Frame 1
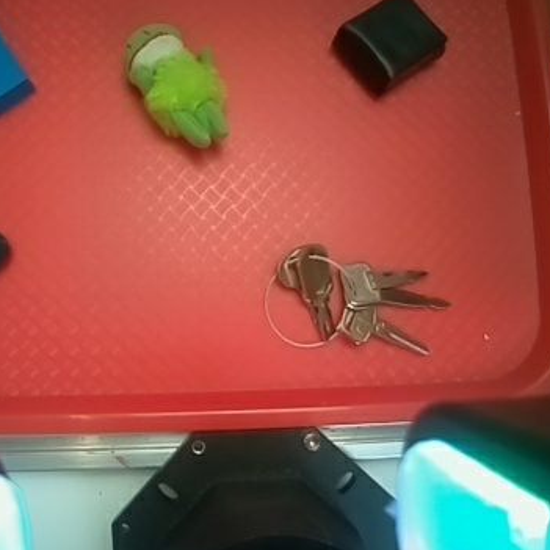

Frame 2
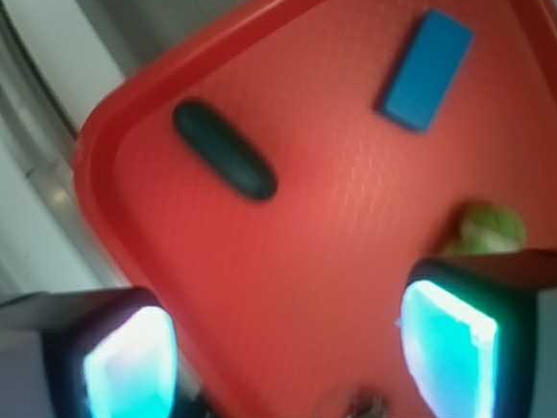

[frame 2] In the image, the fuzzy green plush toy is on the right.
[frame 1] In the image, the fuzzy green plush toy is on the left.
